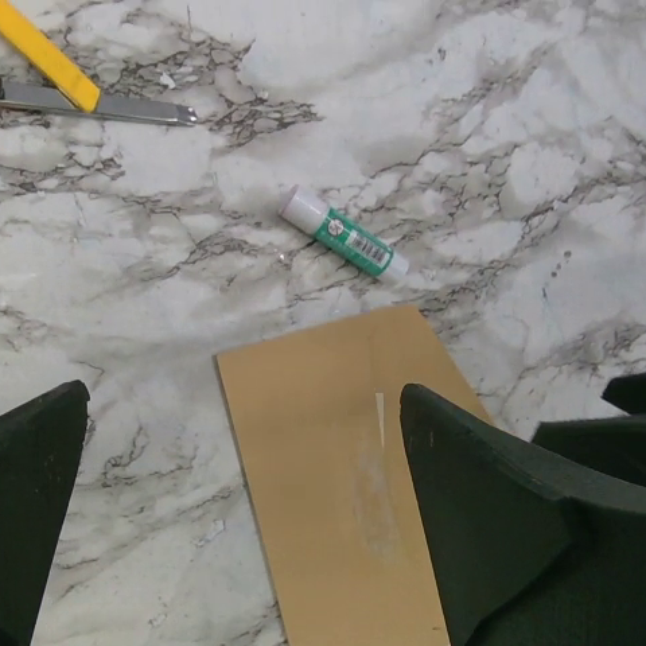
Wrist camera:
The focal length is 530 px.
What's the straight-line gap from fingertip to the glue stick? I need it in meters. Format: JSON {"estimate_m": 0.172}
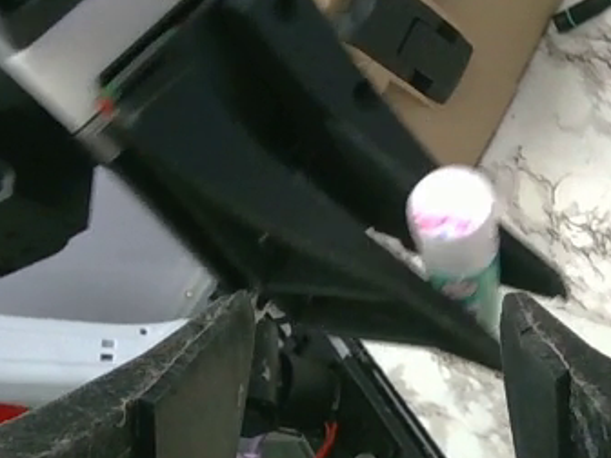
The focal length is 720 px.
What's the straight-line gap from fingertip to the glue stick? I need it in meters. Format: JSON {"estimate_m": 0.032}
